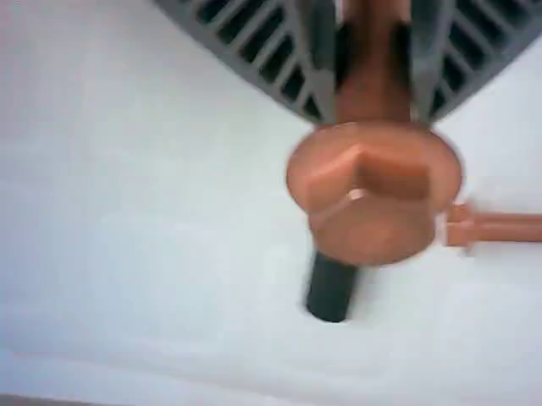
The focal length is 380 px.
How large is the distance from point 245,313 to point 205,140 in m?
0.126

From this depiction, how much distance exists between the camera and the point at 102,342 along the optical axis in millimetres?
242

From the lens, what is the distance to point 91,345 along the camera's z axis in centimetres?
24.0

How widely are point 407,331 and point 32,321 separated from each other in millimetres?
248

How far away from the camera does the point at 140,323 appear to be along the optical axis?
0.816 ft

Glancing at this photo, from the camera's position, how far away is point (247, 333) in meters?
0.258

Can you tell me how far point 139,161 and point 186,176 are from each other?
0.034 m

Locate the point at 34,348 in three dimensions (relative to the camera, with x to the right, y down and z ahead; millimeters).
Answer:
(-145, 89, 235)

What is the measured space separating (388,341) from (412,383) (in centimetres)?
3.1

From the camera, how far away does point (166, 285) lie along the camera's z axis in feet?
0.845

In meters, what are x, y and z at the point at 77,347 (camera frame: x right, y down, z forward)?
(-0.120, 0.090, 0.239)

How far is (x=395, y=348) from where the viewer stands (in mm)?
269

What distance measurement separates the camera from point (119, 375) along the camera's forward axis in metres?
0.238

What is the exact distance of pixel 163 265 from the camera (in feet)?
0.853
